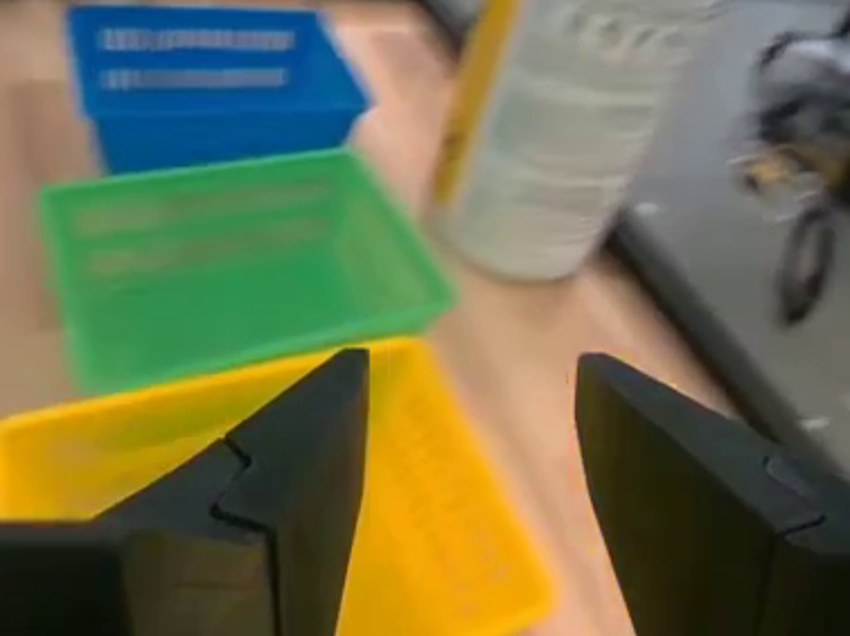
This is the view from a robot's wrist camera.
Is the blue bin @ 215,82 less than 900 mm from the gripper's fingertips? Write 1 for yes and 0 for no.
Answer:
1
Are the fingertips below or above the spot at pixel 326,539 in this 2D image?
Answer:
In the 2D image, the fingertips are above the spot at pixel 326,539.
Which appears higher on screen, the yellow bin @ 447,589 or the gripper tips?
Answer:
The gripper tips are higher in the image.
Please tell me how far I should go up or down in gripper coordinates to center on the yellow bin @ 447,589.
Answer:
It's 5.9 in down in the gripper's frame.
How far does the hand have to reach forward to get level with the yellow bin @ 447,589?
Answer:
Roughly 4.2 in ahead of the tips.
